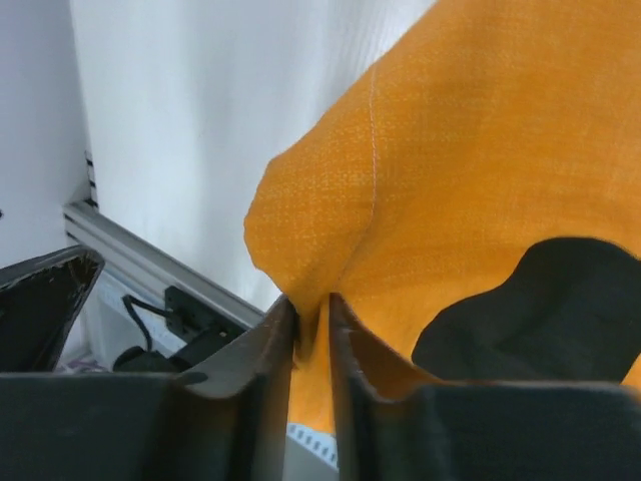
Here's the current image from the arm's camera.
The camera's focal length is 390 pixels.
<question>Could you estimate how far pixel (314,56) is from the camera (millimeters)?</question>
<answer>261 mm</answer>
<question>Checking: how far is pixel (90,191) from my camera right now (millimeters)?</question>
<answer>557 mm</answer>
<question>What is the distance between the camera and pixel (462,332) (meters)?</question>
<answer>0.258 m</answer>
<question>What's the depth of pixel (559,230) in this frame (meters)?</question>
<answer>0.214 m</answer>
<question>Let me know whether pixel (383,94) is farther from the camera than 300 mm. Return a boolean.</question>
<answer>false</answer>
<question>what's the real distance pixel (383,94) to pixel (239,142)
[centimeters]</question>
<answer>21.3 cm</answer>
